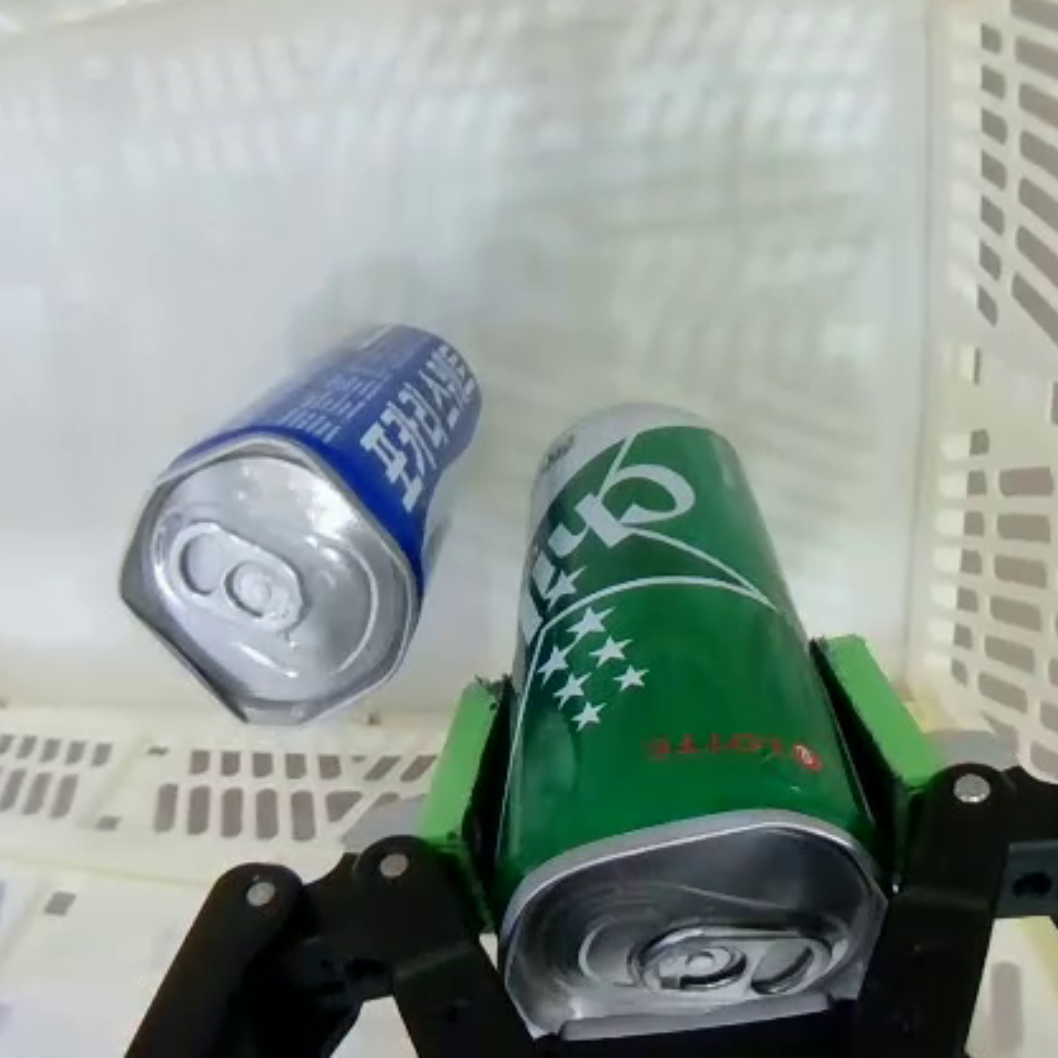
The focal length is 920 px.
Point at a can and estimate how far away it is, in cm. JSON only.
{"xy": [285, 539], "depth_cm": 14.1}
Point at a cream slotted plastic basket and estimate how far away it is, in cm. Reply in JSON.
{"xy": [995, 171], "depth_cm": 22.1}
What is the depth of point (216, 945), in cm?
9.0
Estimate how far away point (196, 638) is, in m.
0.140
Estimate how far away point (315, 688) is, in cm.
14.6
